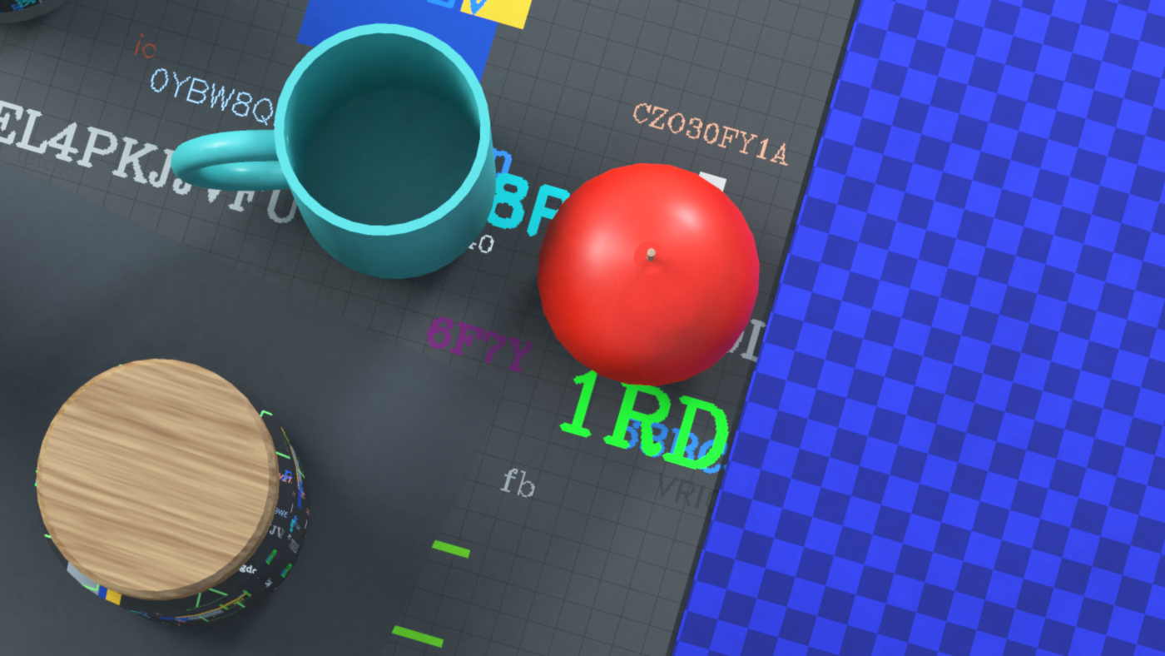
Query: Which is at a greater distance from the camera, pixel x=930, y=131 or the jar near x=172, y=492?
Result: pixel x=930, y=131
Query: how far past pixel x=42, y=471 is pixel x=962, y=335, depth-wise
Use inches.
Result: 40.9 in
Query: Range to the mug near x=369, y=151 in inches?
Result: 45.6 in
Query: Let me check the distance from pixel x=42, y=471 to pixel x=206, y=438. Use inches.
Result: 2.0 in
Query: Range to pixel x=206, y=438 in inches?
Result: 41.2 in
Query: What's the depth of pixel x=230, y=428 in this frame in inches?
Result: 41.2 in
